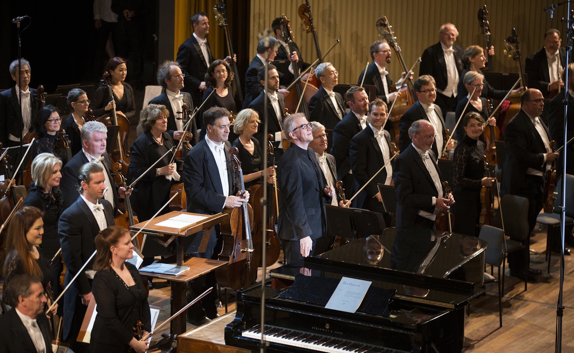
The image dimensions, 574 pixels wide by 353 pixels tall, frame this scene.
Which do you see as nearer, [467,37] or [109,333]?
[109,333]

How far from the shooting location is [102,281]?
6.93m

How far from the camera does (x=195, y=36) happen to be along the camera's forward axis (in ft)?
47.8

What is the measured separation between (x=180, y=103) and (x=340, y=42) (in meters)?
7.36

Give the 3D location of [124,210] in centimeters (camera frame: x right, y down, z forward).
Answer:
(-109, 23, 1016)

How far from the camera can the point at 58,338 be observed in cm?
831

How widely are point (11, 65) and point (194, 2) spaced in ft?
15.7

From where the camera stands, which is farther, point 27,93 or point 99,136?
point 27,93

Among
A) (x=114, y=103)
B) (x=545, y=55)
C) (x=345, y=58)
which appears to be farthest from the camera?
(x=345, y=58)

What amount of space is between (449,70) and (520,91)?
0.95 metres

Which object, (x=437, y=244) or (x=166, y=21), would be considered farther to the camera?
(x=166, y=21)

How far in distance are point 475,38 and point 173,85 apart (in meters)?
9.08

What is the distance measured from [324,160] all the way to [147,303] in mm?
3383

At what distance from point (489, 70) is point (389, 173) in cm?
640

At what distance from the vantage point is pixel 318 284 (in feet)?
23.4

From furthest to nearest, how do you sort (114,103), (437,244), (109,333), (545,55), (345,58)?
(345,58)
(545,55)
(114,103)
(437,244)
(109,333)

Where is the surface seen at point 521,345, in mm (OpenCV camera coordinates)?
(1483, 1069, 9531)

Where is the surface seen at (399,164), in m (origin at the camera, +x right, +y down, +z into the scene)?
(0.76, -0.08, 10.27)

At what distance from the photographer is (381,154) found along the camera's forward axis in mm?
11539

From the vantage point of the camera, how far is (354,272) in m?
7.57

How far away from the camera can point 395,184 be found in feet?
34.0

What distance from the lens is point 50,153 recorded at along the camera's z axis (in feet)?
31.3

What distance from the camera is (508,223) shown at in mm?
11328
